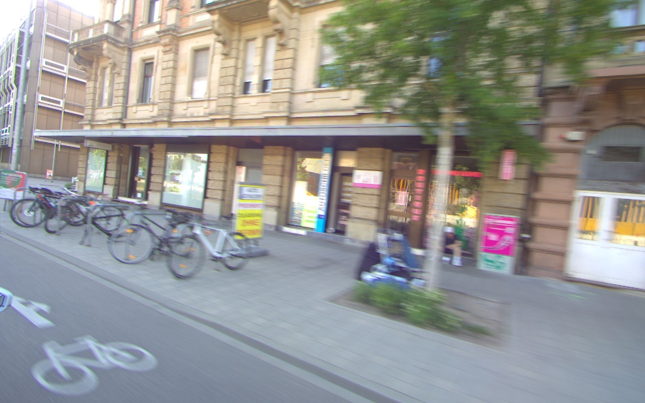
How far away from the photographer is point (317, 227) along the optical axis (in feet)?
38.6

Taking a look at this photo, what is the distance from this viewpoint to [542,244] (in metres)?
8.21

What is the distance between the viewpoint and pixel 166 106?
631 inches

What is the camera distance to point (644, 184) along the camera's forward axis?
7559mm

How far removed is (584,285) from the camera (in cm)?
784

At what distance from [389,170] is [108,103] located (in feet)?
57.3

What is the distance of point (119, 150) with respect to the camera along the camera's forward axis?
59.4ft

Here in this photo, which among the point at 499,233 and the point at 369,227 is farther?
the point at 369,227

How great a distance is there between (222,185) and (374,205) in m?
6.85

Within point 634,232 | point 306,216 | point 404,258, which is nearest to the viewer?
point 404,258

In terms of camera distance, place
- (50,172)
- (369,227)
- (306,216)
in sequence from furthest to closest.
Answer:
(50,172)
(306,216)
(369,227)

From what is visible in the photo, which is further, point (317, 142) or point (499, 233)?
point (317, 142)

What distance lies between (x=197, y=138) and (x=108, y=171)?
29.7 feet

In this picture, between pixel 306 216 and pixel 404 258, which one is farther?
pixel 306 216

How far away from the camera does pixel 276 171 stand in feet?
41.2

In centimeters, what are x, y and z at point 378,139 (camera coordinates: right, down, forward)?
(154, -194, 940)

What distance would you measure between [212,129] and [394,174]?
6.62m

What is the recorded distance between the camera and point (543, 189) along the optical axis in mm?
8325

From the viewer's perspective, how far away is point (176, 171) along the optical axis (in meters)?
15.8

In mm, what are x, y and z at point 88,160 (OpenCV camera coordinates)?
(-13844, -2837, 19477)

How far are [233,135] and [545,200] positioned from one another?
948 cm

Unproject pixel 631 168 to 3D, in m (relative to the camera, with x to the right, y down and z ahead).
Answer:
(7.13, -0.94, 7.69)

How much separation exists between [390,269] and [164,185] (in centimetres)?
1364
